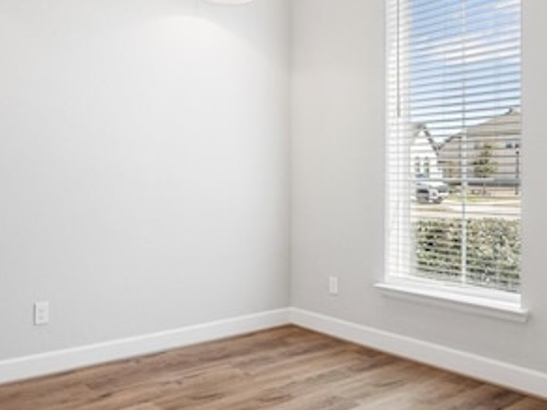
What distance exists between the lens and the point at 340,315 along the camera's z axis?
387cm

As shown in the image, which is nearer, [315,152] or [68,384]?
[68,384]

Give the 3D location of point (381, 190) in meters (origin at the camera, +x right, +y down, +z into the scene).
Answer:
(0.64, -0.10, 3.60)

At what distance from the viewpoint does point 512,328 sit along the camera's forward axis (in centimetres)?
301

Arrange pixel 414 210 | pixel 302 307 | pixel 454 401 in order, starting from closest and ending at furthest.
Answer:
pixel 454 401
pixel 414 210
pixel 302 307

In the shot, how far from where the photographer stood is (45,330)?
299cm

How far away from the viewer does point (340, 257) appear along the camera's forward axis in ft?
12.7

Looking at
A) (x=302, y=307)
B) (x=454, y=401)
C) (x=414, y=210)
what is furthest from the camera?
(x=302, y=307)

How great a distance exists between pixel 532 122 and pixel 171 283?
2163 mm

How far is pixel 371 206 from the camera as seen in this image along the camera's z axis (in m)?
3.65

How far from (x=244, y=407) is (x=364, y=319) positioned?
1.25 metres

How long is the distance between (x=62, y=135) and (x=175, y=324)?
135 cm

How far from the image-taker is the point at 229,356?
3.41 meters

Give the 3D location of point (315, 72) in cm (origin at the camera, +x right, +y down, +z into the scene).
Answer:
(28, -92, 394)

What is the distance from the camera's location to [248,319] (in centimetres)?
393

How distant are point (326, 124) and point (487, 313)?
153 centimetres

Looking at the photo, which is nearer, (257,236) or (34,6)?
(34,6)

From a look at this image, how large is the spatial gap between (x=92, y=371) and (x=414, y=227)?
2.02 metres

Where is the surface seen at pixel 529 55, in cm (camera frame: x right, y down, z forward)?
(122, -73, 287)

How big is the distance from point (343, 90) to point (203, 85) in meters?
0.92

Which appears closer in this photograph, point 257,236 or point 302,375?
point 302,375

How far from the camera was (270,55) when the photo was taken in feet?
13.1

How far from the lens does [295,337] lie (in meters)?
3.85
